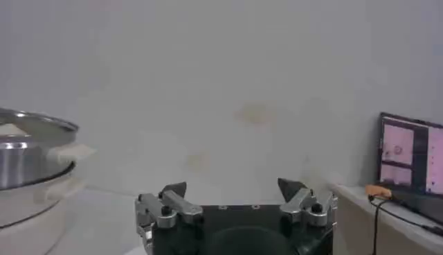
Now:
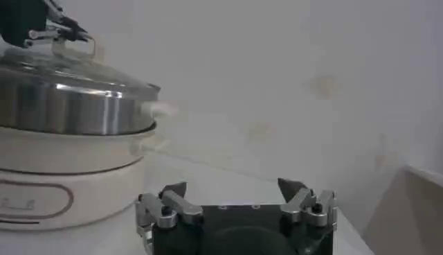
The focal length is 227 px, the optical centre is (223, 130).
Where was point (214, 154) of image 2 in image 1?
[153, 185]
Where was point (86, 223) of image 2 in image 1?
out of view
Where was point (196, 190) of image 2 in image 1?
[127, 228]
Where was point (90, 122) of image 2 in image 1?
out of view
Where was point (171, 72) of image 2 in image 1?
[105, 105]
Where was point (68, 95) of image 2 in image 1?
out of view
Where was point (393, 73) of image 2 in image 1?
[310, 104]
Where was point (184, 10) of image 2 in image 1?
[117, 45]
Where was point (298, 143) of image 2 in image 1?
[234, 170]
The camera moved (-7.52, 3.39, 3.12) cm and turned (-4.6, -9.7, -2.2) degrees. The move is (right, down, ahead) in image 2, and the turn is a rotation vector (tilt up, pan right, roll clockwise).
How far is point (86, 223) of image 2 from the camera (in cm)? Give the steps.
Match in image 1: out of view, so can't triangulate
Depth ≈ 35.2 cm
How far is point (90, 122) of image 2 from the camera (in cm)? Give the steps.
Match in image 1: out of view, so can't triangulate
Depth ≈ 29.8 cm
